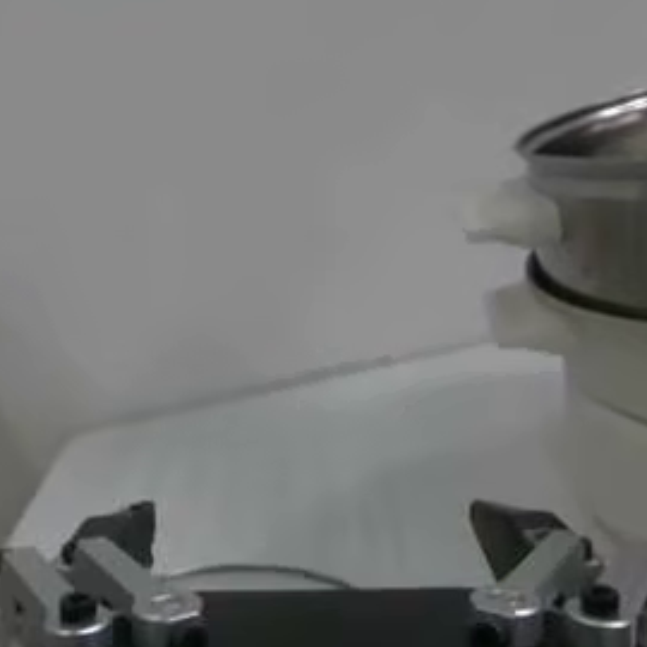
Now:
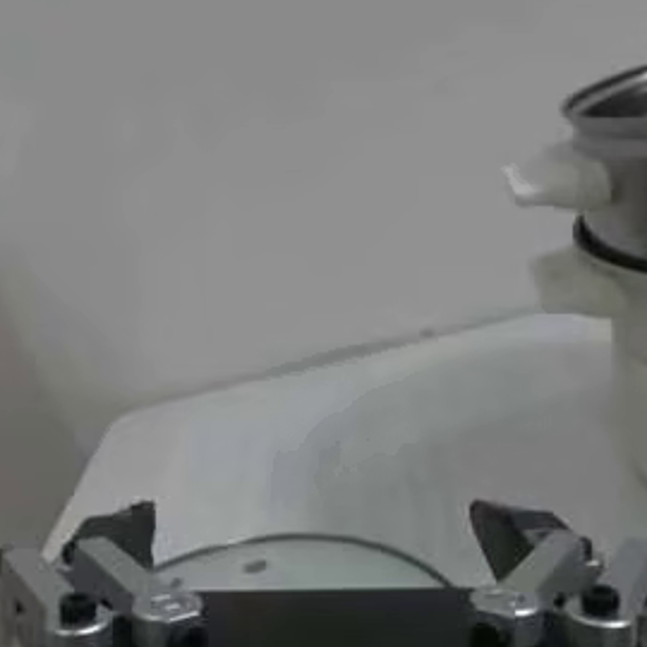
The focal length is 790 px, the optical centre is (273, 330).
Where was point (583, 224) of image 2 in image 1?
[535, 260]
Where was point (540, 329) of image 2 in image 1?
[495, 360]
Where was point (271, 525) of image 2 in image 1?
[222, 556]
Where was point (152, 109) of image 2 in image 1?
[113, 130]
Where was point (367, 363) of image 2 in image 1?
[324, 390]
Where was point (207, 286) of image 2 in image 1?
[165, 309]
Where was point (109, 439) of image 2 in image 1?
[60, 463]
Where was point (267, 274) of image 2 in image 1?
[225, 299]
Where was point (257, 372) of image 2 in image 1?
[214, 397]
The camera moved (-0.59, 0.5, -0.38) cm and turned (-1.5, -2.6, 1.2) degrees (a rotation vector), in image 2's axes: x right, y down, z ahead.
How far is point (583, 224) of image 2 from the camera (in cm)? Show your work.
Same point in image 1: (535, 260)
Lens distortion: small
Corrected for the turn = (535, 260) rotated by (1.5, 2.6, -1.2) degrees = (574, 232)
Shift in x = 574 - 583 = -9 px, too small to triangulate
Depth by eye ≈ 44.4 cm
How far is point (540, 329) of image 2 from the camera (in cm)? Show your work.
Same point in image 1: (495, 360)
Lens distortion: small
Corrected for the turn = (495, 360) rotated by (1.5, 2.6, -1.2) degrees = (534, 334)
Shift in x = 534 - 540 = -6 px, too small to triangulate
Depth by eye ≈ 70.8 cm
